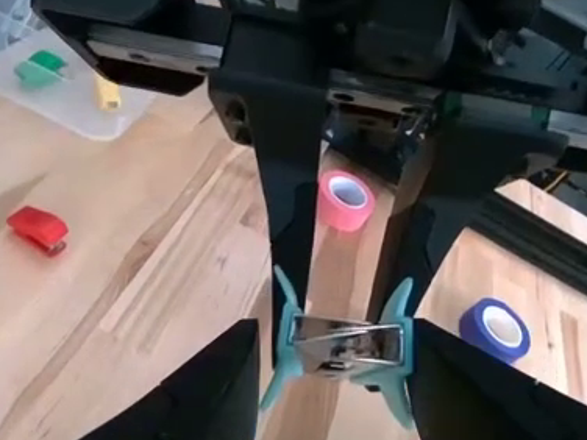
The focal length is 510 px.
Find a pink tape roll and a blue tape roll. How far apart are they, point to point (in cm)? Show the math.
Pink tape roll: pixel (345, 206), depth ≈ 48.3 cm
Blue tape roll: pixel (490, 326), depth ≈ 46.8 cm
Offset across the image ≈ 17.4 cm
Depth offset = 48.3 − 46.8 = 1.5 cm
Distance = √(offset across the image² + depth offset²) = √(17.4² + 1.5²) = 17.5 cm
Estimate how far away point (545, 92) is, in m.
0.13
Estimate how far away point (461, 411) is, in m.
0.08
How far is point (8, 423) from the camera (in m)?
0.28
